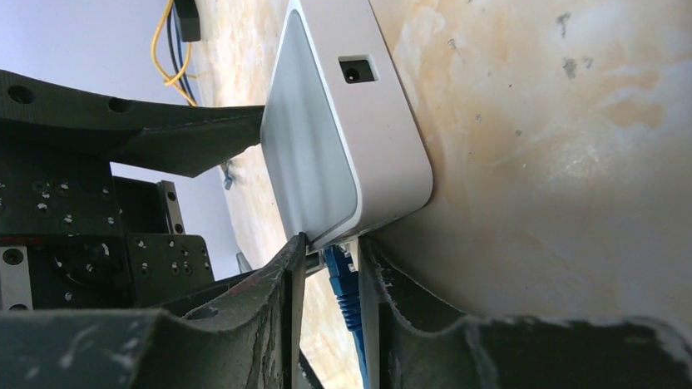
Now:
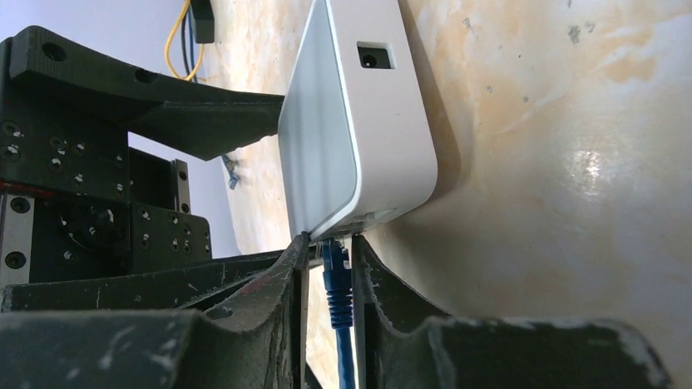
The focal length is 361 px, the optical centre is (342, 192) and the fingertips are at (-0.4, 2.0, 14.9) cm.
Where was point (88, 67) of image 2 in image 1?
[58, 105]
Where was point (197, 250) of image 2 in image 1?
[197, 270]
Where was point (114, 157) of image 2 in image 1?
[100, 191]
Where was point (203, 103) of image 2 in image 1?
[182, 125]
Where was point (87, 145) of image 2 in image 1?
[71, 183]
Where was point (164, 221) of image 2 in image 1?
[160, 246]
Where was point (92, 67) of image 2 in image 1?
[63, 104]
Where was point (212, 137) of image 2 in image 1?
[196, 155]
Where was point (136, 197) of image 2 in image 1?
[129, 226]
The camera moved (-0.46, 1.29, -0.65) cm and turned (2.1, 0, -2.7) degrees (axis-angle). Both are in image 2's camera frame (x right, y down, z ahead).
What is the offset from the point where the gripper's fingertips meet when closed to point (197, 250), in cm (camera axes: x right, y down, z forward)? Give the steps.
Match in image 1: (197, 270)
Lens distortion: small
With the camera's turn undone = (197, 270) rotated by (-2.1, 0, 2.7) degrees = (192, 277)
Shift in y = 277 - 250 = 27 px
Pixels from centre = 277 - 192 = 85 px
Depth = (focal length * move down - pixels from centre * move ahead) / shift = (361 * 1.29 - 85 * (-0.65)) / 27 = (465.69 - (-55.25)) / 27 = 520.94 / 27 = 19.3 cm
Right of the camera = (x - centre x) * depth / focal length = (197 - 342) * 19.3 / 361 = -7.8 cm
Down from the camera = (y - centre y) * depth / focal length = (250 - 192) * 19.3 / 361 = 3.1 cm
From the fingertips = (right, down, depth) - fingertips = (-7.8, 3.1, 19.3) - (-0.4, 2.0, 14.9) = (-7.4, 1.1, 4.4) cm
Between the fingers? no
